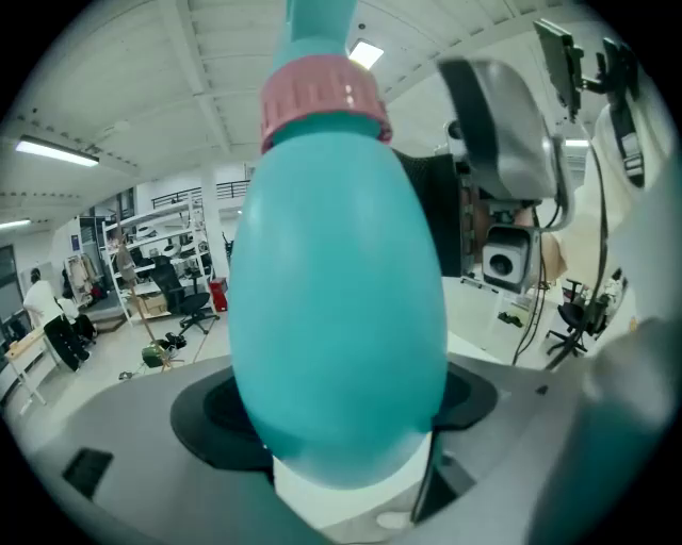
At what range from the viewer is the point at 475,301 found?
7.662ft

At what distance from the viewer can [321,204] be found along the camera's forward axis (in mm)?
50

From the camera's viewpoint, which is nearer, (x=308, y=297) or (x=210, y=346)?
(x=308, y=297)

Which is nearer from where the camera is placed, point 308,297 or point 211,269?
point 308,297

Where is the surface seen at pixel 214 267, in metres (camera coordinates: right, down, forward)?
(-2.470, -0.125, 2.682)

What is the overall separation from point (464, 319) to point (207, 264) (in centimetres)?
456.8

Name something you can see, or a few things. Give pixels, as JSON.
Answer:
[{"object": "pink collar", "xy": [324, 100]}]

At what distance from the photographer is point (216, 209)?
8.265 feet

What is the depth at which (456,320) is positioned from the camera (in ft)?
6.463

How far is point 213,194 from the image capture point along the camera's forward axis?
7.943ft

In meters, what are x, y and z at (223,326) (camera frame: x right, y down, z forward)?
(-1.827, 0.816, 2.113)

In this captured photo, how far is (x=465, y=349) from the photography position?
1.787 ft

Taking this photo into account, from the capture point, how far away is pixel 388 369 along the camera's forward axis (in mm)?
46

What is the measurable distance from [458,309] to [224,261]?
4.316m

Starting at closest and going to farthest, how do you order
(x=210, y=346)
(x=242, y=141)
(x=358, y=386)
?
1. (x=358, y=386)
2. (x=210, y=346)
3. (x=242, y=141)

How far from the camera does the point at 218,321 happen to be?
221.3 centimetres
